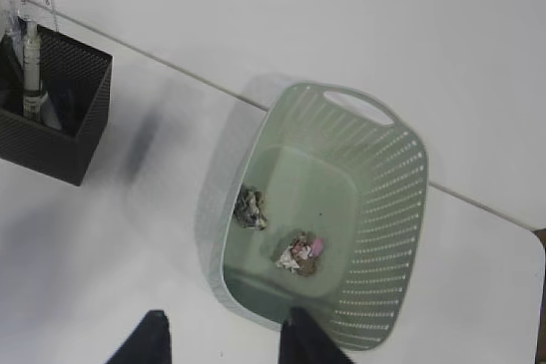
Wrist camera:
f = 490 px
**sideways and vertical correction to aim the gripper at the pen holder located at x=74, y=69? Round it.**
Left by 11 cm; up by 2 cm

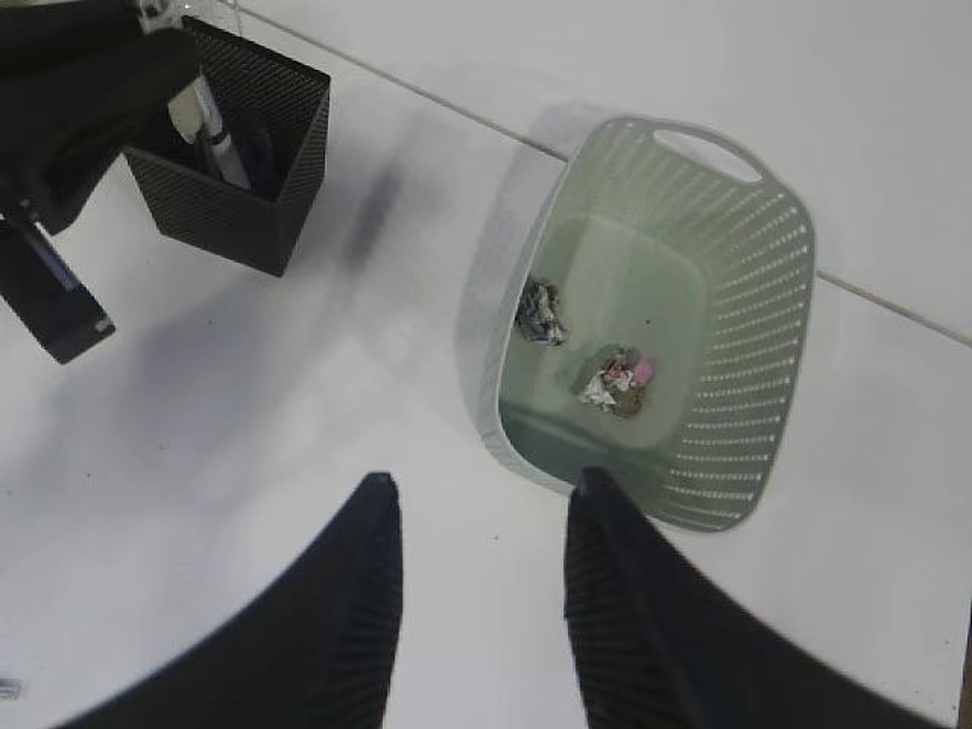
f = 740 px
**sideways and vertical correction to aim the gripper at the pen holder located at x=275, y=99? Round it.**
Left by 10 cm; up by 2 cm

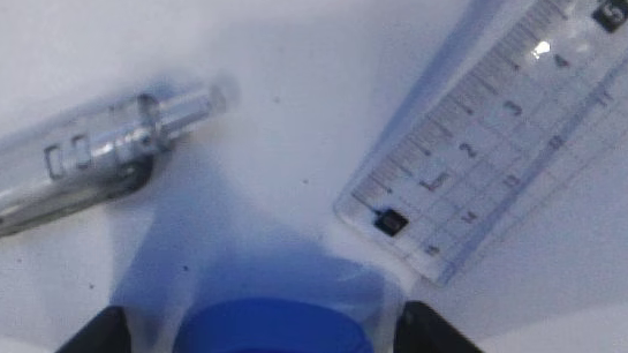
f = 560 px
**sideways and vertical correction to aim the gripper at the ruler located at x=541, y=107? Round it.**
Right by 5 cm; up by 5 cm

